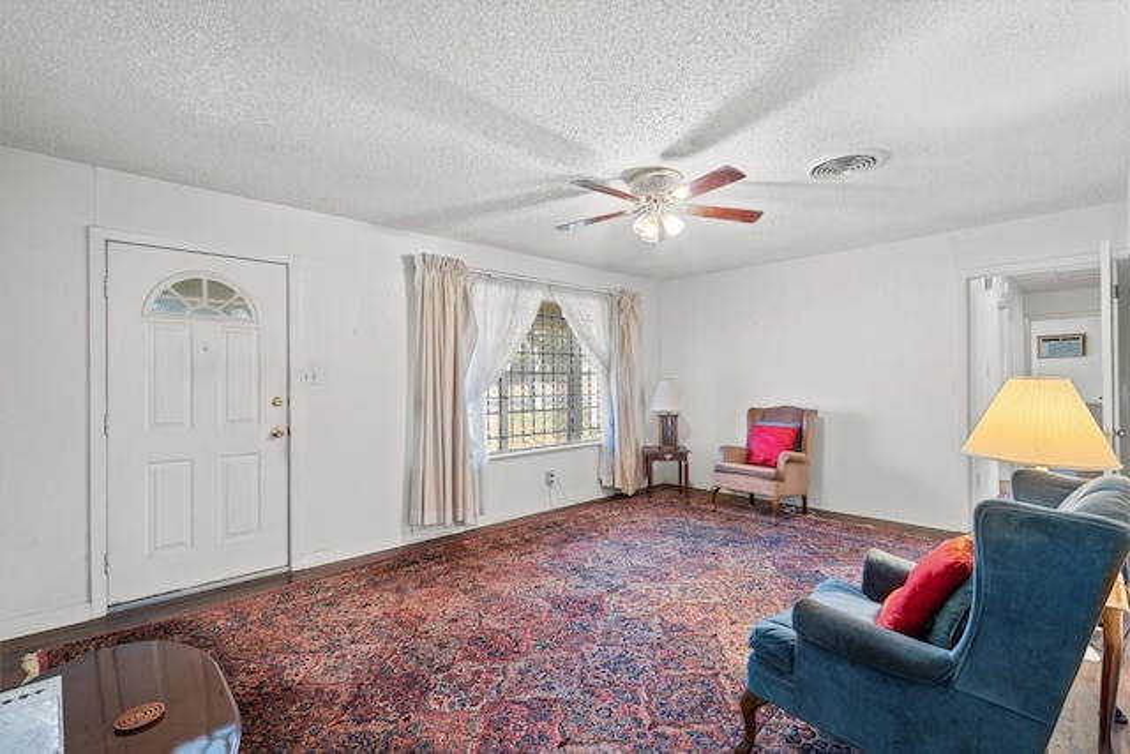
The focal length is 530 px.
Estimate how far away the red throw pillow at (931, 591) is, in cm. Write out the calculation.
Opposite edges: (970, 535), (890, 630)
Physical span ≈ 35.4 cm
Span in pixels = √((970 - 890)² + (630 - 535)²) = 124 px
Depth = focal length · physical span / span in pixels = 530 · 35.4 / 124 = 151.3 cm
